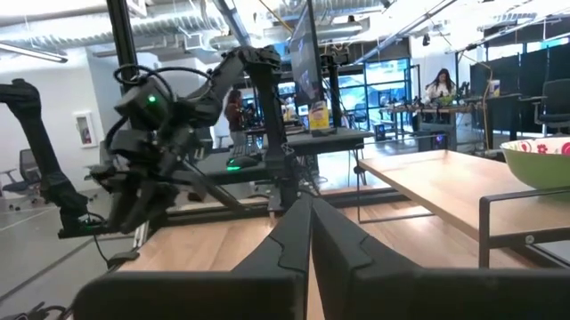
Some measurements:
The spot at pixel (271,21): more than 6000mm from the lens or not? No
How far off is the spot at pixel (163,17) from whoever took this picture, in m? 3.623
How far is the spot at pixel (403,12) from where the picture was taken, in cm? 449.9
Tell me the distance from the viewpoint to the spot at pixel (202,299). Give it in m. 0.036
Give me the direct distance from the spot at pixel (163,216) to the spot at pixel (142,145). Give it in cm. 43.8
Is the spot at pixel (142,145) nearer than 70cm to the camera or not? Yes
